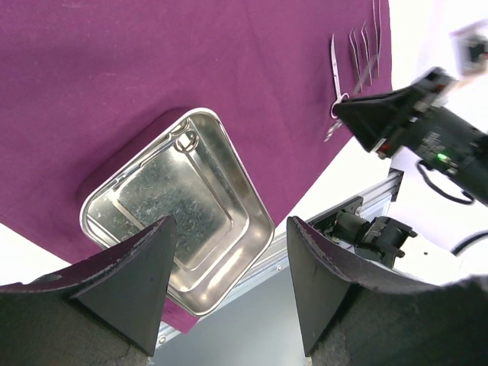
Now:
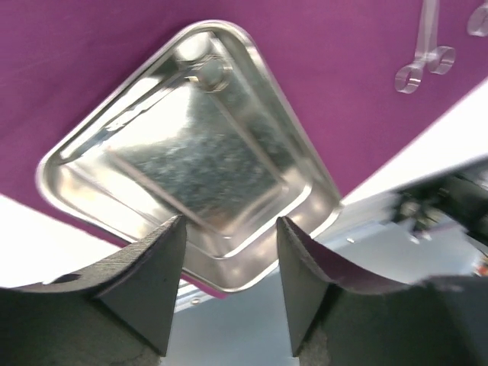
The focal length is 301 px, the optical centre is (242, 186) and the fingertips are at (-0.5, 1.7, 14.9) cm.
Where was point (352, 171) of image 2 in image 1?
[276, 209]
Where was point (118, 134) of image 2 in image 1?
[122, 183]
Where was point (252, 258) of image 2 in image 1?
[211, 285]
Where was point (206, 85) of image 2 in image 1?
[182, 148]
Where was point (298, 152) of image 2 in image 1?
[241, 195]
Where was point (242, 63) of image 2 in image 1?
[208, 133]
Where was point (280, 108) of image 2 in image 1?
[232, 162]
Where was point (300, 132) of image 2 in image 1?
[248, 177]
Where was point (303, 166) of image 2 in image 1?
[244, 205]
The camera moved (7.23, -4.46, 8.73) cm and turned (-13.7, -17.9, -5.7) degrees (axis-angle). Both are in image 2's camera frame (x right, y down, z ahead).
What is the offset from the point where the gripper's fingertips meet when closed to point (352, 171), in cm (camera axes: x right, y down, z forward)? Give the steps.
In image 1: (276, 209)
Lens distortion: small
With the camera's turn undone = (276, 209) rotated by (13.7, 17.9, 5.7) degrees = (380, 144)
Disparity in x = 380 - 352 = 28 px
Pixels from centre = 380 - 242 = 138 px
Depth = (focal length * move right - pixels from centre * move ahead) / disparity = (301 * 7.23 - 138 * 8.73) / 28 = (2176.23 - 1204.74) / 28 = 971.49 / 28 = 34.7 cm
Right of the camera = (x - centre x) * depth / focal length = (352 - 242) * 34.7 / 301 = 12.7 cm
Down from the camera = (y - centre y) * depth / focal length = (171 - 186) * 34.7 / 301 = -1.7 cm
From the fingertips = (right, down, depth) - fingertips = (12.7, -1.7, 34.7) - (-0.5, 1.7, 14.9) = (13.2, -3.4, 19.8) cm
Would the fingertips close on that exact spot? no
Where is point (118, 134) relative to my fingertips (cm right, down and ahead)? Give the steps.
In image 1: (122, 183)
Lens distortion: small
With the camera's turn undone = (122, 183) rotated by (13.7, 17.9, 5.7) degrees = (224, 105)
Disparity in x = 224 - 118 = 106 px
Pixels from centre = 224 - 242 = -18 px
Depth = (focal length * move right - pixels from centre * move ahead) / disparity = (301 * 7.23 - (-18) * 8.73) / 106 = (2176.23 - (-157.14)) / 106 = 2333.37 / 106 = 22.0 cm
Right of the camera = (x - centre x) * depth / focal length = (118 - 242) * 22.0 / 301 = -9.1 cm
Down from the camera = (y - centre y) * depth / focal length = (134 - 186) * 22.0 / 301 = -3.8 cm
From the fingertips = (right, down, depth) - fingertips = (-9.1, -3.8, 22.0) - (-0.5, 1.7, 14.9) = (-8.6, -5.5, 7.1) cm
Would the fingertips close on that exact spot? no
